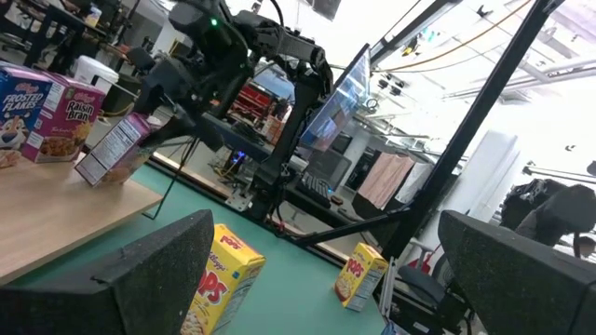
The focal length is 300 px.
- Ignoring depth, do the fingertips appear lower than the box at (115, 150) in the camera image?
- Yes.
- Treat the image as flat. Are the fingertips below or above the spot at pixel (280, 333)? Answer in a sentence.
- In the image, the fingertips are above the spot at pixel (280, 333).
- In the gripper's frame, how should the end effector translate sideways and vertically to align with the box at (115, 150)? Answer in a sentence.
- Move 27.7 cm to the left and 6.4 cm down.
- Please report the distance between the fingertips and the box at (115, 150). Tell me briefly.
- Close to 42.5 cm.
